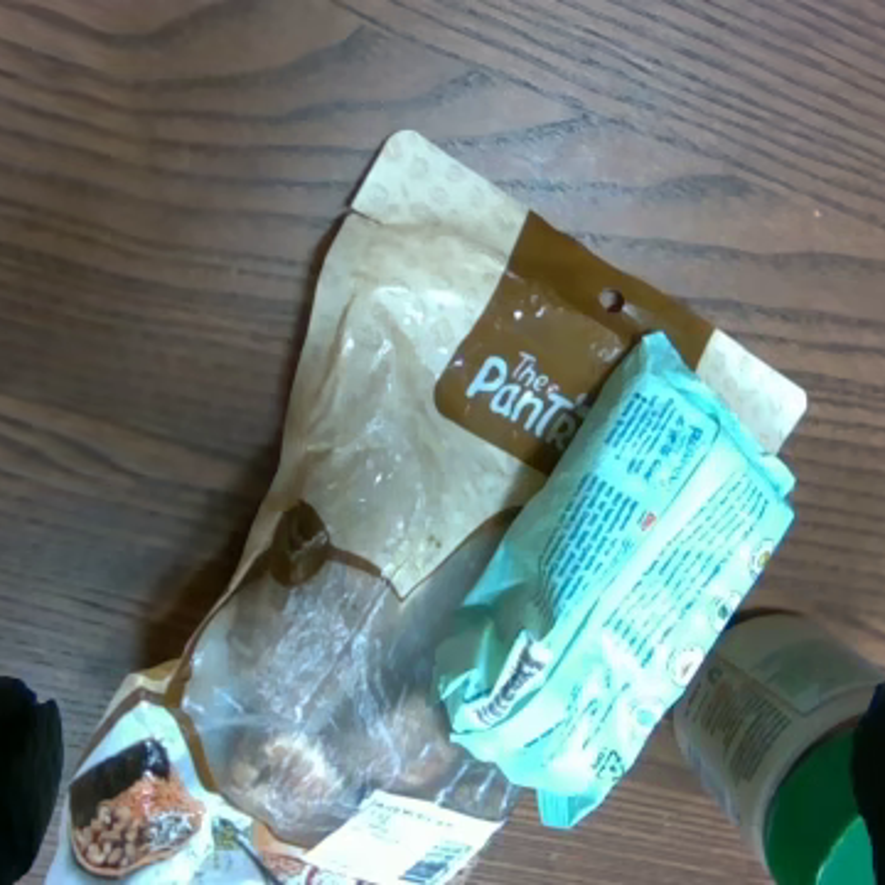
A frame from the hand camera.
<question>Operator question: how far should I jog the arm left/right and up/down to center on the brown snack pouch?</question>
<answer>4.3cm left / 10.8cm down</answer>
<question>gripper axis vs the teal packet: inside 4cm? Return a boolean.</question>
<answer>false</answer>
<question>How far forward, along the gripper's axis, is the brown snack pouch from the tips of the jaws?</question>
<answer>9.2cm</answer>
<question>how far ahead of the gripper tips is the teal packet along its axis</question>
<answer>10.5cm</answer>
